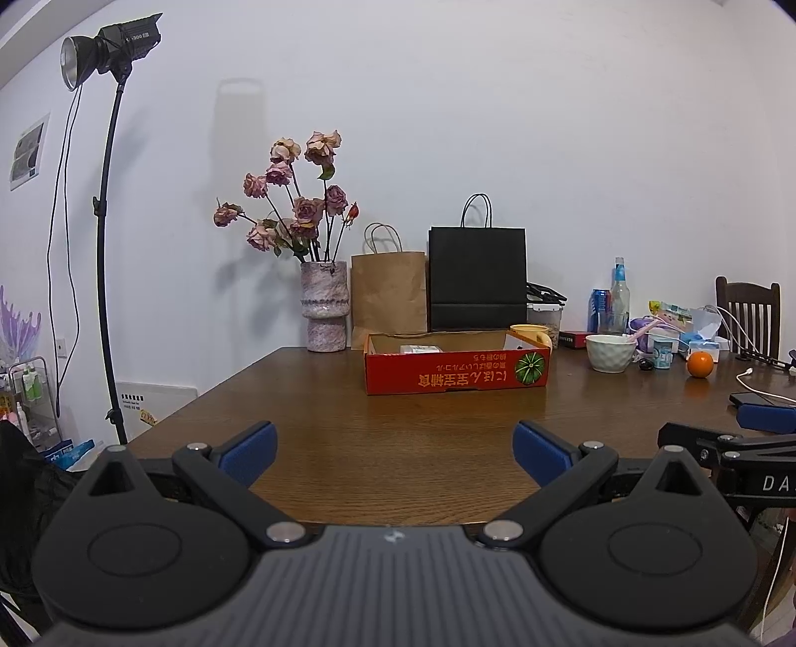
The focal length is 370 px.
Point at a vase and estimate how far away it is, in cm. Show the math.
Pixel: (324, 281)
Edge pixels: (302, 307), (349, 306)
Apparent span = √((349 − 302)² + (307 − 306)²) = 47 px
Actual span ≈ 12.6 cm
Distance = focal length × actual span / apparent span = 370 × 12.6 / 47 = 99.2 cm
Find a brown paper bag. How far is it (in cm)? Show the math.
Pixel: (388, 284)
Edge pixels: (350, 286), (425, 285)
Apparent span = √((425 − 350)² + (286 − 285)²) = 75 px
Actual span ≈ 20.8 cm
Distance = focal length × actual span / apparent span = 370 × 20.8 / 75 = 102.6 cm
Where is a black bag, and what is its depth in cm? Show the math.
Pixel: (476, 268)
Edge pixels: (429, 262), (526, 261)
Apparent span = √((526 − 429)² + (262 − 261)²) = 97 px
Actual span ≈ 25.6 cm
Distance = focal length × actual span / apparent span = 370 × 25.6 / 97 = 97.6 cm
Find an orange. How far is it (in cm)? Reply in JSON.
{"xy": [700, 362], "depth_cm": 58.9}
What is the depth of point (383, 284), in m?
0.999
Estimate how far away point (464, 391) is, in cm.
62.4
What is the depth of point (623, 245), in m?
0.998
